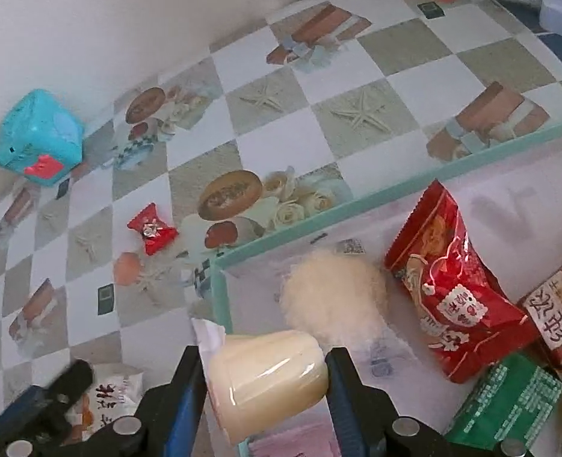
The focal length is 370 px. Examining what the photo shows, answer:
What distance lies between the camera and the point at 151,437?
0.069 meters

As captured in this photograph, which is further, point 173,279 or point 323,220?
point 173,279

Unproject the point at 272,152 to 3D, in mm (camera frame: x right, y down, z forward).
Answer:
(-6, -58, 278)

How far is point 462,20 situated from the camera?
271mm

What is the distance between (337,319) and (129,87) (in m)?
0.365

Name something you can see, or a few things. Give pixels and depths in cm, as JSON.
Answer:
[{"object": "teal tray", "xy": [230, 309], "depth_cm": 22.2}, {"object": "red packet", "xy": [450, 291], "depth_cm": 13.9}, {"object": "cream pudding cup", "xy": [265, 386], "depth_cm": 9.5}]

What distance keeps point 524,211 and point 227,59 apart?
0.296 m

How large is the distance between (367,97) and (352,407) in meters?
0.242

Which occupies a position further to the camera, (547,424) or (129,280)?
(129,280)

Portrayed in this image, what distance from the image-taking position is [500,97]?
22.9 cm

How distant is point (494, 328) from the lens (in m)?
0.131

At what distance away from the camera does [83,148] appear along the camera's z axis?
1.260 feet

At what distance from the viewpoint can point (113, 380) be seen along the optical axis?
0.237 meters

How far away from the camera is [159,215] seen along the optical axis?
293 millimetres

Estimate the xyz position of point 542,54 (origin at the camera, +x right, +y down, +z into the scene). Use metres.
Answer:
(0.221, -0.151, 0.229)

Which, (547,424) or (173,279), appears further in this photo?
(173,279)

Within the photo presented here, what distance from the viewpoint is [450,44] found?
0.264 m

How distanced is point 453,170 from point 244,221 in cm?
14.5
